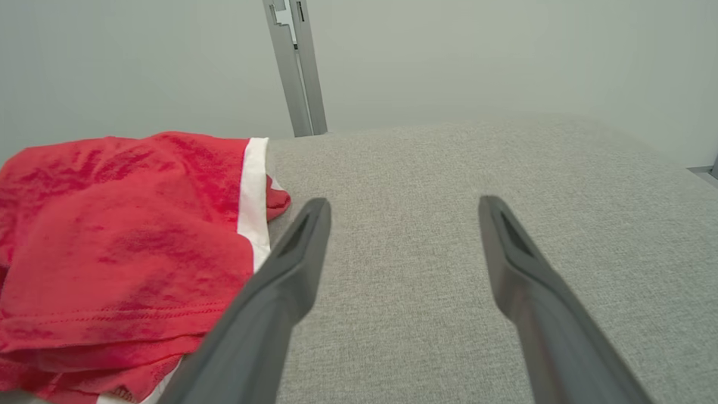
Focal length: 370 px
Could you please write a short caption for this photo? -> A crumpled red cloth with white trim lies on a grey surface near a gripper's open jaws.
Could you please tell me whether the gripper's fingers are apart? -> Yes, the two fingers are apart, with a clear gap between them.
Looking at this photo, what's the depth of the spot at [674, 23]? In centimeters, please. Roughly is fine. -> From where the picture was taken, the spot at [674, 23] is about 63cm away.
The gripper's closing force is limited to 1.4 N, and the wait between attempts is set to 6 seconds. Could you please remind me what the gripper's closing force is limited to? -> The gripper's closing force is limited to 1.4 N.
As seen in the photo, which lies farther from the camera: the spot at [225, 28] or the garment at [111, 239]? -> Of the spot at [225, 28] and the garment at [111, 239], the more distant from the viewpoint is the spot at [225, 28].
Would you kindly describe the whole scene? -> A red piece of fabric with white trim lies bunched up on the left of a grey, textured surface. Two grey gripper fingers reach in from the bottom of the view. Behind the surface is a plain pale background with a grey metal strip running upward.
